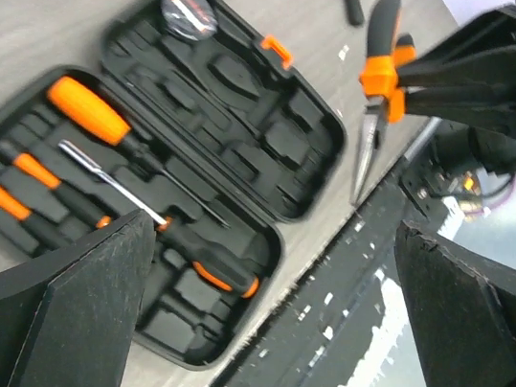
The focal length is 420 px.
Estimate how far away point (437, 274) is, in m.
0.10
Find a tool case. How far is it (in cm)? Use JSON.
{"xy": [226, 114], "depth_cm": 41.5}
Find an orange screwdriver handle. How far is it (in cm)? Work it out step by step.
Position in the image: (71, 97)
Edges: (55, 83), (122, 139)
Apparent span = √((122 - 55)² + (139 - 83)²) = 87 px
Real span ≈ 6.6 cm
Depth = focal length × real span / apparent span = 420 × 6.6 / 87 = 31.9 cm
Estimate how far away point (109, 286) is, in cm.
10.7
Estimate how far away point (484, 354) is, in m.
0.08
